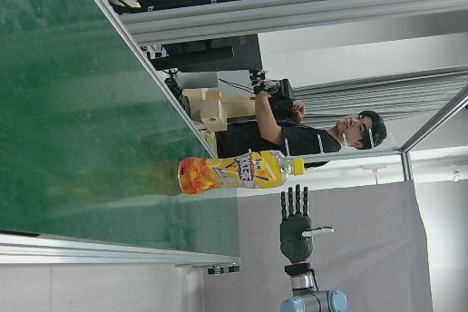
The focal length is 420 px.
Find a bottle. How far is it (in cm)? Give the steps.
Position in the image: (266, 169)
Edges: (239, 156), (242, 187)
Size in pixels = √((242 - 239)² + (187 - 156)²) = 31 px
True size ≈ 5.8 cm
Distance = focal length × true size / size in pixels = 420 × 5.8 / 31 = 78.6 cm
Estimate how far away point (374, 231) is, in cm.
176.5
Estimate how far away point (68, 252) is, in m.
0.343
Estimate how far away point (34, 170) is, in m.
0.300
